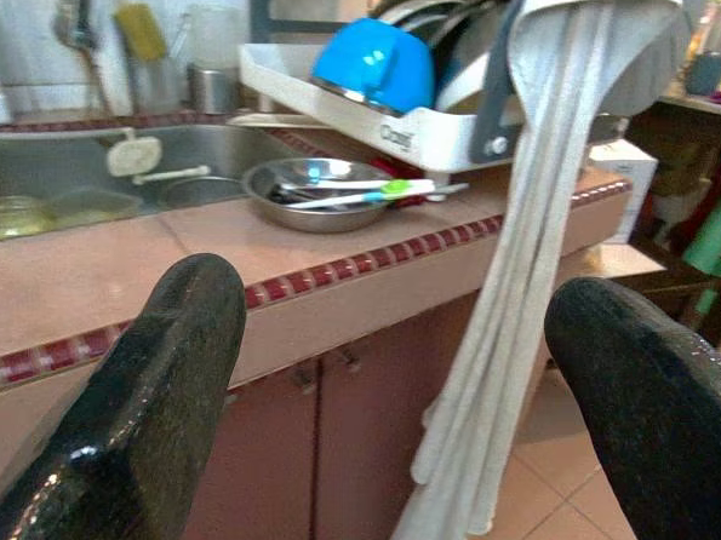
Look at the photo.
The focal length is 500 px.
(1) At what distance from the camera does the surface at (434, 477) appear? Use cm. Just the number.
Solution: 60.8
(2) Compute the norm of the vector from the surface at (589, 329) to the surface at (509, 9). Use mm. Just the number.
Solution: 381
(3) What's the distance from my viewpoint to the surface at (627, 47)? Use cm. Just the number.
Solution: 41.8
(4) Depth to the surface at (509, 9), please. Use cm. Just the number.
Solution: 38.8
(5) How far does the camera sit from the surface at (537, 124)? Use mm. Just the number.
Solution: 432
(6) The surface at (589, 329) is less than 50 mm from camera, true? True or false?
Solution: False
